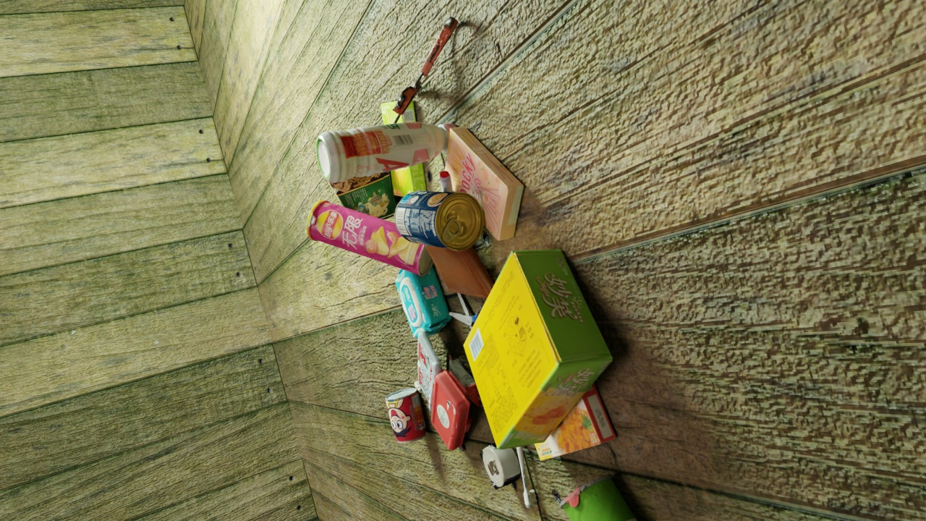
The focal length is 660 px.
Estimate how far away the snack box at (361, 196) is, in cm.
117.6
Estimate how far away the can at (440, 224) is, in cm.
89.4
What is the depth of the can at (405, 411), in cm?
132.2
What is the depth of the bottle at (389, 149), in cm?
90.8
